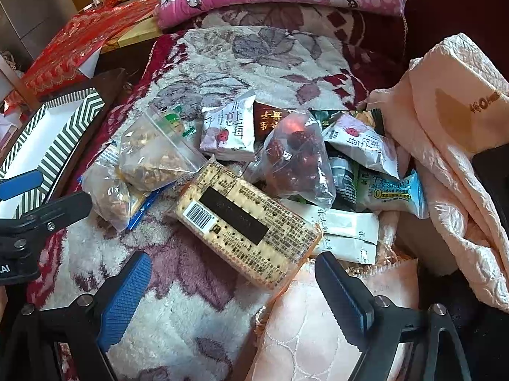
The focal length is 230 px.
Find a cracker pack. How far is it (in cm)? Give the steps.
Location: (247, 224)
Opposite edges: (223, 258), (265, 193)
Span in the image = √((265 - 223)² + (258 - 193)²) = 77 px
Real span ≈ 5.6 cm
Depth = focal length · real span / span in the image = 230 · 5.6 / 77 = 16.7 cm
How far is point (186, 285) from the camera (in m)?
0.17
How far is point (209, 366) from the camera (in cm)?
14.2
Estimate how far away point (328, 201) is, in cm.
14.1
